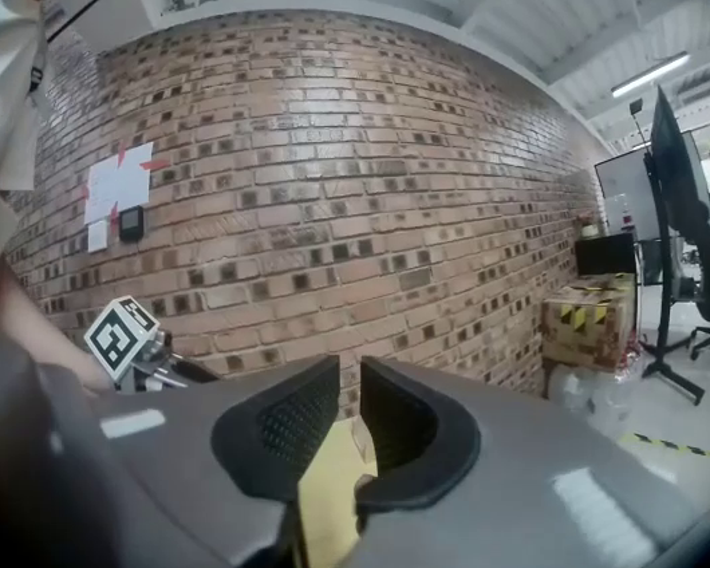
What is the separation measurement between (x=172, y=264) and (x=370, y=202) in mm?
595

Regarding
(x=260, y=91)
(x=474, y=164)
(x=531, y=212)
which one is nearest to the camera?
(x=260, y=91)

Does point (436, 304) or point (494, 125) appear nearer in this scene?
point (436, 304)

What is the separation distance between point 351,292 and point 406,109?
0.715m

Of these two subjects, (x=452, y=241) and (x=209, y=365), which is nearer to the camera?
(x=209, y=365)

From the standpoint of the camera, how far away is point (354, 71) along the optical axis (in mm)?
530

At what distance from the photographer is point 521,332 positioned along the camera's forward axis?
0.791 meters

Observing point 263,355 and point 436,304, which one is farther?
point 436,304

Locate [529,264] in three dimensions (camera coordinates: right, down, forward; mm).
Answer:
(833, -70, 794)

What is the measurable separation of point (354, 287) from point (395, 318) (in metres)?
0.161

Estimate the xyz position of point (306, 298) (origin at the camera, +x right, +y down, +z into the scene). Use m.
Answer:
(-0.131, 0.039, 0.538)

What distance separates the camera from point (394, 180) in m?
0.591

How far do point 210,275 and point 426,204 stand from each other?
2.256 ft

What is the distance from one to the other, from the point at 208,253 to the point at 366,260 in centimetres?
43.7

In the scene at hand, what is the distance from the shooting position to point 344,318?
570 millimetres

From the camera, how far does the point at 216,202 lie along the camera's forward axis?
18.05 inches

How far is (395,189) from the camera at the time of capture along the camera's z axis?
0.593 meters

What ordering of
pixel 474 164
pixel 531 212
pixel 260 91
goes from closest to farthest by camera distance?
1. pixel 260 91
2. pixel 474 164
3. pixel 531 212

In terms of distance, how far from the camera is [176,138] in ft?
1.310

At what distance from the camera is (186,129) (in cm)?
40.5

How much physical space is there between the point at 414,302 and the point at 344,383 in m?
0.324

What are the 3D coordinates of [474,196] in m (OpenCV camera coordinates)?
(0.476, -0.334, 0.685)

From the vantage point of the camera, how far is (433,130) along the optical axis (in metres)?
0.628
